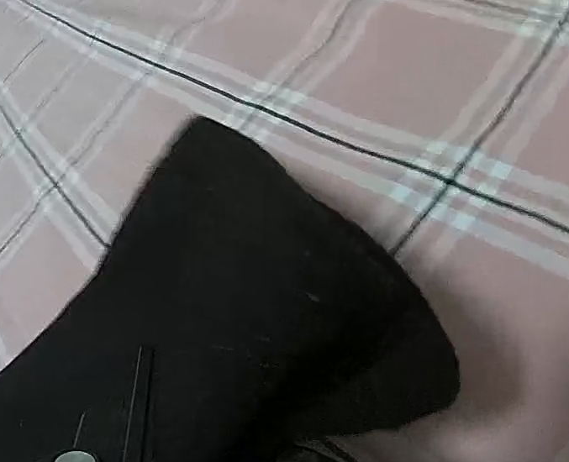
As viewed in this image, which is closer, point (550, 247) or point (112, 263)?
point (550, 247)

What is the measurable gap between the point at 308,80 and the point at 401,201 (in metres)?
0.071

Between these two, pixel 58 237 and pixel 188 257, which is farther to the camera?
pixel 58 237

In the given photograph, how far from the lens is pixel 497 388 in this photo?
0.384 ft

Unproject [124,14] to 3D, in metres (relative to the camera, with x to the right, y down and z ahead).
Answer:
(-0.100, -0.143, 0.306)

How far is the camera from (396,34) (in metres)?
0.190

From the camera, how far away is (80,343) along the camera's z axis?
0.565 ft

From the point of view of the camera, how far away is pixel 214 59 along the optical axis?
233mm

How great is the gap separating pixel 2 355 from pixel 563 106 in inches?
9.39

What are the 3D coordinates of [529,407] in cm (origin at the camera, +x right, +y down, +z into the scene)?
(6.1, 4.2, 11.1)

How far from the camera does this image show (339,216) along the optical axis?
159 mm

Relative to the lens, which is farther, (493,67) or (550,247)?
(493,67)

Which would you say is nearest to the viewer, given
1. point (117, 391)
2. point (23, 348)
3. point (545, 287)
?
point (545, 287)

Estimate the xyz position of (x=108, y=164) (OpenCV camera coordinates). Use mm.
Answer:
(-81, -31, 229)

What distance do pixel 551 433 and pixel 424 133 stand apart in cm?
9.9

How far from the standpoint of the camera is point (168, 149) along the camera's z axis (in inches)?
8.16

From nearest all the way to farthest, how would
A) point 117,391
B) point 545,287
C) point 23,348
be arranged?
point 545,287 → point 117,391 → point 23,348

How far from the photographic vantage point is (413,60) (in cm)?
18.0

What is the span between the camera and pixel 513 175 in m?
0.142

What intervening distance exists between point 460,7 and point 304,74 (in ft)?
0.228

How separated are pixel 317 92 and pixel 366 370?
0.357 ft

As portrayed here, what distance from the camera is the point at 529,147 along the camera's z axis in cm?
14.4

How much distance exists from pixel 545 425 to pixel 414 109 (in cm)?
10.8
